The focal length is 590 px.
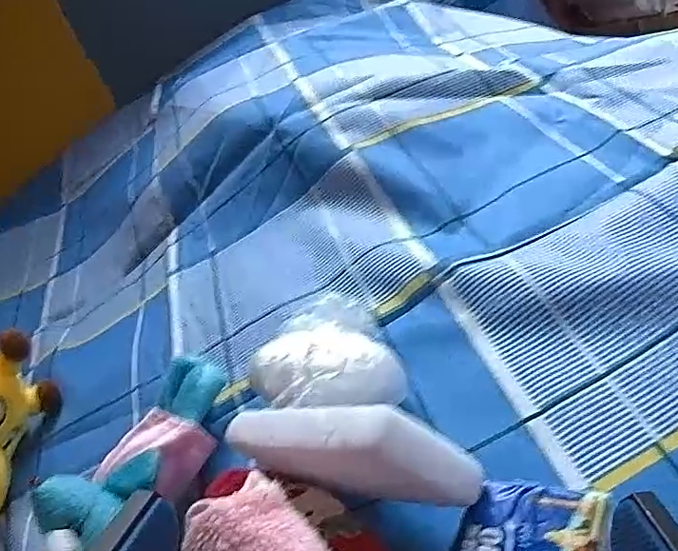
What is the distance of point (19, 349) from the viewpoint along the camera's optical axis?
0.365 meters

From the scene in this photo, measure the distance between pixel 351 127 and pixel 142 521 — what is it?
39.9 cm

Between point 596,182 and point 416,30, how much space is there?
0.382 metres

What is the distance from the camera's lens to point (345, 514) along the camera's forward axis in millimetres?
211

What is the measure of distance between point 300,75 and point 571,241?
0.346 metres

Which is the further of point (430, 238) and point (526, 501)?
point (430, 238)

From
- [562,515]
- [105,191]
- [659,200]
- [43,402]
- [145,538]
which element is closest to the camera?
[145,538]

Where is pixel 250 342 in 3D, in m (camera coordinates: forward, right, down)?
(0.365, -0.056, 0.042)

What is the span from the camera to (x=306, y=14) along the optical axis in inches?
31.30

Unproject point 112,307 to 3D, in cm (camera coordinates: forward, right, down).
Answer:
(49.6, -20.3, 2.6)

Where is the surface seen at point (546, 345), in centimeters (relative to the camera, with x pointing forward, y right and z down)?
(27.0, 10.1, 3.4)

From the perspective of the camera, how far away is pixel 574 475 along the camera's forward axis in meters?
0.215

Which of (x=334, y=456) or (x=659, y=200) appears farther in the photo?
(x=659, y=200)

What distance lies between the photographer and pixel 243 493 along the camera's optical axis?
0.598ft

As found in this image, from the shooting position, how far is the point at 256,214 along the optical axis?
1.548 ft

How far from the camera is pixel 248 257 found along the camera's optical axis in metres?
0.437

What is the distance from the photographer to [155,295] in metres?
0.467

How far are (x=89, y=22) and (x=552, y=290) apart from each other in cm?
82.9

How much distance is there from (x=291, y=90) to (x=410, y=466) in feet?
1.387

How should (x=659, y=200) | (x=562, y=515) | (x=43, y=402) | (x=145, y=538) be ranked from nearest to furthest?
1. (x=145, y=538)
2. (x=562, y=515)
3. (x=659, y=200)
4. (x=43, y=402)

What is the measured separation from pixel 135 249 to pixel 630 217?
44.0cm

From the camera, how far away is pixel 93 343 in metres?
0.463

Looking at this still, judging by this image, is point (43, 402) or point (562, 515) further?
point (43, 402)
